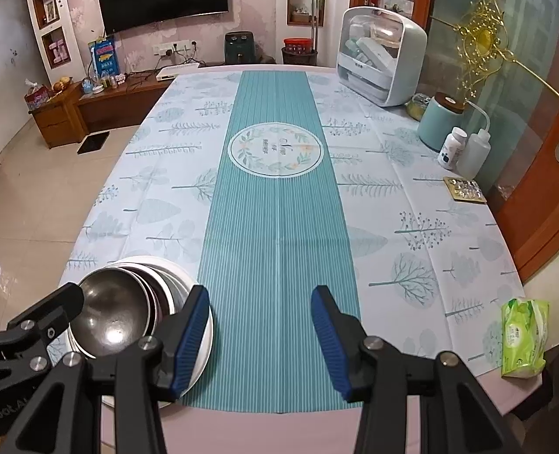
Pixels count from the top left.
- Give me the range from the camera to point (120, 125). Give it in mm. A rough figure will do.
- 1879 millimetres
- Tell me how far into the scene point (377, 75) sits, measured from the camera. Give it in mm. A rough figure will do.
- 631 millimetres
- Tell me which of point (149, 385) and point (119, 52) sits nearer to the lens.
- Point (149, 385)
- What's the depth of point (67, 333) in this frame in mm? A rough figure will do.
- 273 millimetres
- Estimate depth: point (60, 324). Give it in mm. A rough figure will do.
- 85 millimetres
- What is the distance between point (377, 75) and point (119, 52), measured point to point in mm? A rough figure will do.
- 2207 millimetres
